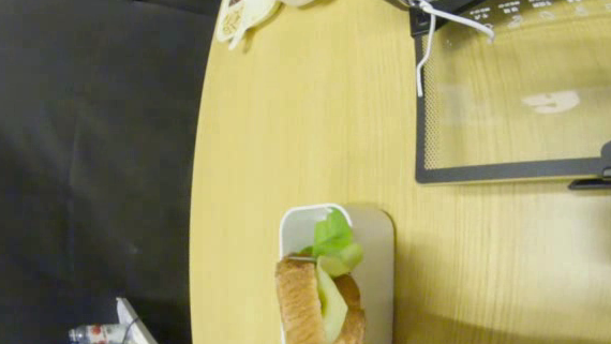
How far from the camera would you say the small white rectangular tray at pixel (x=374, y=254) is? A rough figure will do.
Approximately 23 centimeters.
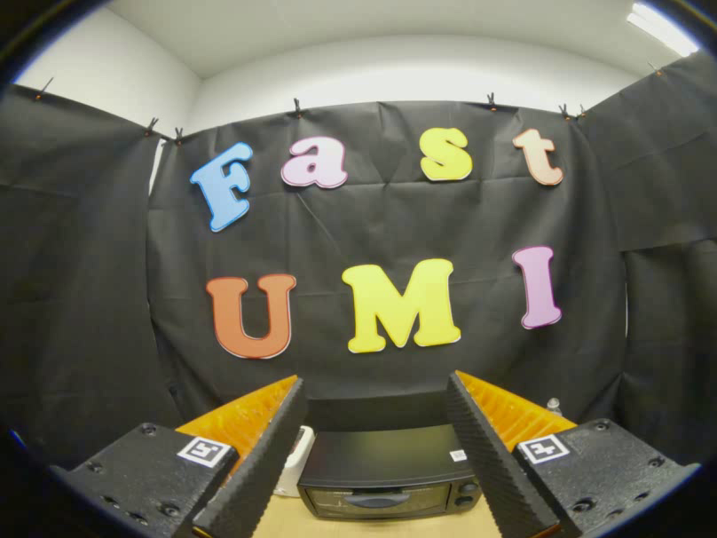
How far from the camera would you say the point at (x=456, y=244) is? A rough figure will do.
Approximately 91 centimeters.
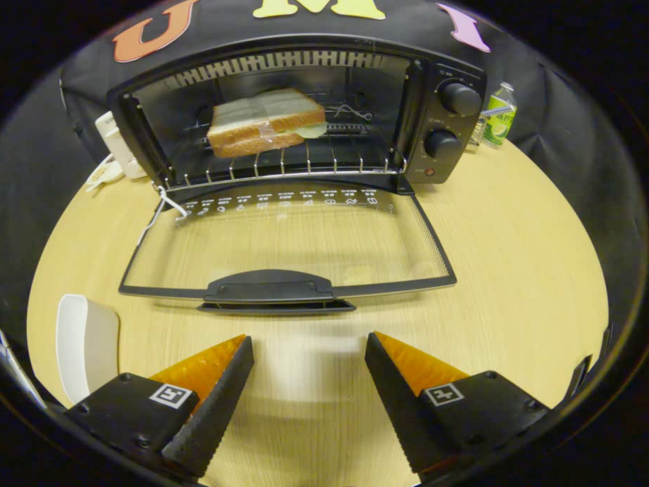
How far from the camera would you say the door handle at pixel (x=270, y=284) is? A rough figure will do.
Approximately 15 centimeters.
